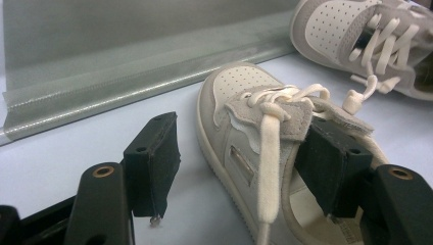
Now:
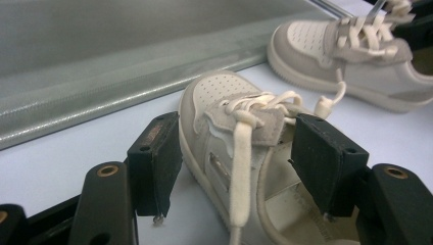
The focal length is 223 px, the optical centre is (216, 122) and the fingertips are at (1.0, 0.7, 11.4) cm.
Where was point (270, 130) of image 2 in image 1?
[297, 123]
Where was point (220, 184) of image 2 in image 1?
[241, 177]
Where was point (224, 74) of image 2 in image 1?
[244, 66]
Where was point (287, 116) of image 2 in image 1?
[313, 110]
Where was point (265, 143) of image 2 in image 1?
[291, 137]
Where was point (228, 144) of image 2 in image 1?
[250, 137]
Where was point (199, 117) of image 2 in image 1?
[220, 110]
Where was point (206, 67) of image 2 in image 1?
[226, 59]
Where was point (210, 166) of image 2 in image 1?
[231, 160]
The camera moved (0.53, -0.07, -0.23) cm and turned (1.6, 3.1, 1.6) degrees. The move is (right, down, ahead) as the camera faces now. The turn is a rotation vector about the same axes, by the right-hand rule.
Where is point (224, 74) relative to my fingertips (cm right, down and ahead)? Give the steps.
In image 1: (244, 66)
Lens distortion: small
Corrected for the turn = (244, 66) rotated by (-1.6, -3.1, -1.6) degrees = (230, 72)
Parallax in x = 230 − 224 = 6 px, too small to triangulate
Depth by eye ≈ 17.1 cm
Right of the camera = (x − centre x) × depth ÷ focal length = (224 − 216) × 17.1 ÷ 223 = 0.6 cm
Down from the camera = (y − centre y) × depth ÷ focal length = (74 − 122) × 17.1 ÷ 223 = -3.7 cm
Offset = (right, down, depth) − fingertips = (0.6, -3.7, 17.1) − (1.0, 0.7, 11.4) = (-0.4, -4.4, 5.7) cm
Would closing now pinch that exact spot? no
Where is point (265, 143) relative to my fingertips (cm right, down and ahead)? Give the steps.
In image 1: (291, 137)
Lens distortion: small, but the point shifts too little to triangulate reliably
Depth by eye ≈ 8.6 cm
Right of the camera = (x − centre x) × depth ÷ focal length = (265 − 216) × 8.6 ÷ 223 = 1.9 cm
Down from the camera = (y − centre y) × depth ÷ focal length = (143 − 122) × 8.6 ÷ 223 = 0.8 cm
Offset = (right, down, depth) − fingertips = (1.9, 0.8, 8.6) − (1.0, 0.7, 11.4) = (0.9, 0.1, -2.8) cm
Would closing now pinch that exact spot? maybe
